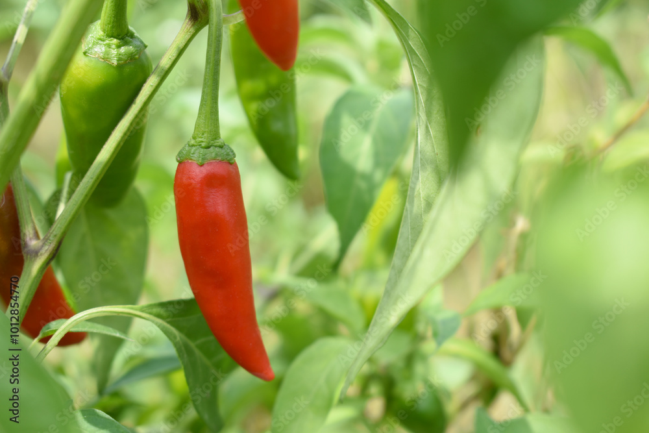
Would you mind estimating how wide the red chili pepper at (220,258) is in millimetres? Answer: 14 millimeters
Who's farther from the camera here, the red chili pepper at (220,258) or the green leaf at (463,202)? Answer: The red chili pepper
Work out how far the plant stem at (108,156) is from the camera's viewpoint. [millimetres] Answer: 177 millimeters
